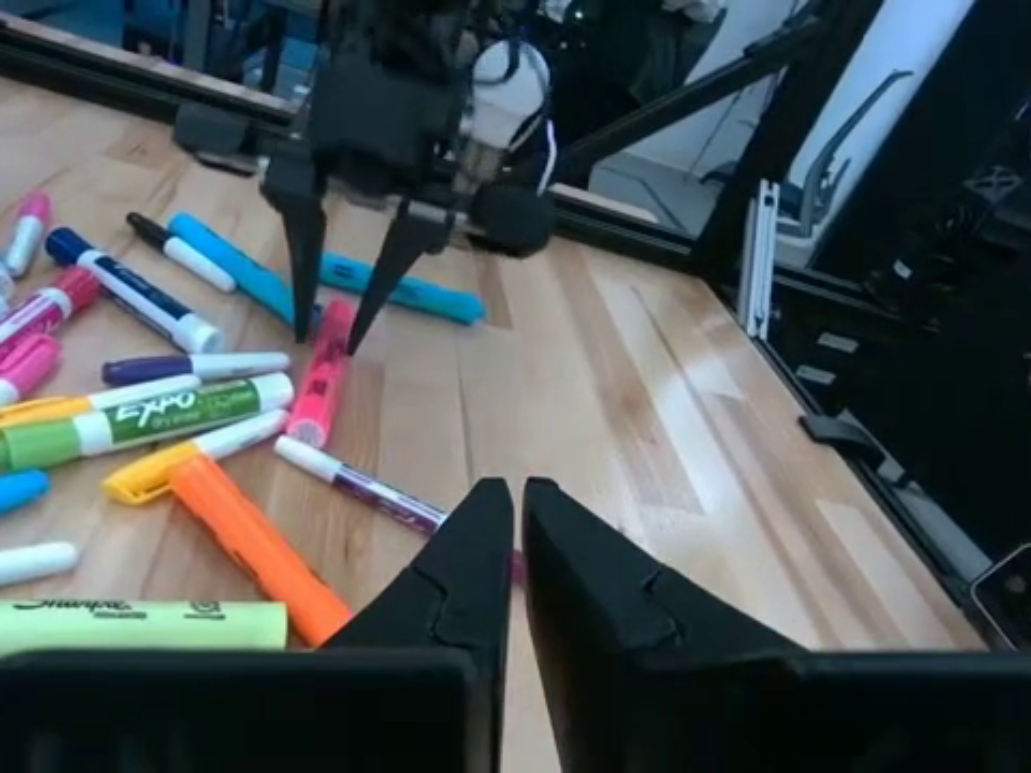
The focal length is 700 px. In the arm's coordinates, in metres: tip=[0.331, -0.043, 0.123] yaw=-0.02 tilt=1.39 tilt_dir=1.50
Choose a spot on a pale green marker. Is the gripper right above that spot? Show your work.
Pale green marker: at (33, 447)
Going straight down, the gripper lands: below the image
Offset right in the image ≈ -0.138 m
Offset up in the image ≈ 0.117 m
Image right, in the arm's axes = (cos(yaw), sin(yaw)) = (cos(-0.02), sin(-0.02)) = (1.000, -0.020)
Image up, in the arm's axes = (-sin(yaw), cos(yaw)) = (0.020, 1.000)
Move = offset right · image right + offset up · image up = -0.138 · (1.000, -0.020) + 0.117 · (0.020, 1.000) = (-0.136, 0.120) m
New position = tip + move = (0.331, -0.043) + (-0.136, 0.120) = (0.195, 0.077) m
Length of the move = √((-0.136)² + 0.120²) = 0.181 m
Lined up (within 0.02 m)? 0.181 ≥ 0.02, so no
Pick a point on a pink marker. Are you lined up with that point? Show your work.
Pink marker: at (318, 394)
Going straight down, the gripper lands: below the image
Offset right in the image ≈ -0.048 m
Offset up in the image ≈ 0.197 m
Image right, in the arm's axes = (cos(yaw), sin(yaw)) = (cos(-0.02), sin(-0.02)) = (1.000, -0.020)
Image up, in the arm's axes = (-sin(yaw), cos(yaw)) = (0.020, 1.000)
Move = offset right · image right + offset up · image up = -0.048 · (1.000, -0.020) + 0.197 · (0.020, 1.000) = (-0.044, 0.198) m
New position = tip + move = (0.331, -0.043) + (-0.044, 0.198) = (0.287, 0.155) m
Length of the move = √((-0.044)² + 0.198²) = 0.203 m
Lined up (within 0.02 m)? 0.203 ≥ 0.02, so no
